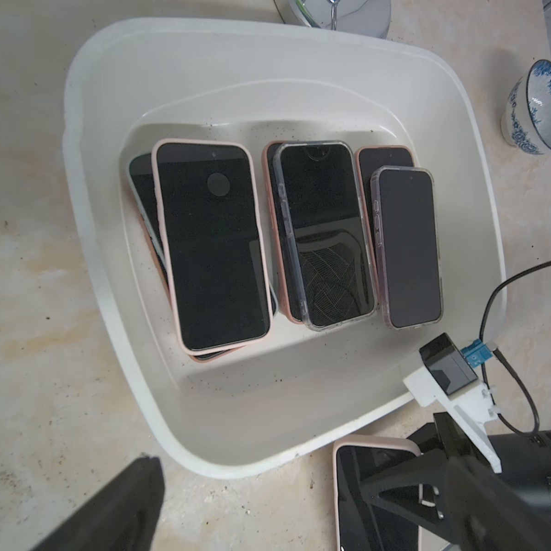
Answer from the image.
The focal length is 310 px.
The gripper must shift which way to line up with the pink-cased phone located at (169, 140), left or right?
Left.

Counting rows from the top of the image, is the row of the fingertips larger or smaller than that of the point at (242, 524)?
The row number is smaller for the fingertips.

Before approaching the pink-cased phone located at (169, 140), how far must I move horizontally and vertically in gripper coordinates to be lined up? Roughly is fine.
The in-plane displacement from the gripper axis to the pink-cased phone located at (169, 140) amounts to 0.09 metres left and 0.08 metres up.

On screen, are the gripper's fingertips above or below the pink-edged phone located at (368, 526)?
The gripper's fingertips appear above the pink-edged phone located at (368, 526) in the image.

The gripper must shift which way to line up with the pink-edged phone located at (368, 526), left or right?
Right.

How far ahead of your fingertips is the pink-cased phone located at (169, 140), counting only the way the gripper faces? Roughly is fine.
0.19 metres forward.

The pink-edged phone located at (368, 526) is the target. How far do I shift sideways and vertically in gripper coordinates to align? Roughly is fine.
To line the gripper up with the pink-edged phone located at (368, 526) in its own frame, it should move 0.07 metres right and 0.23 metres down.

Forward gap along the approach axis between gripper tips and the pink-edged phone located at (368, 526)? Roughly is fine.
The pink-edged phone located at (368, 526) is 0.10 metres ahead.

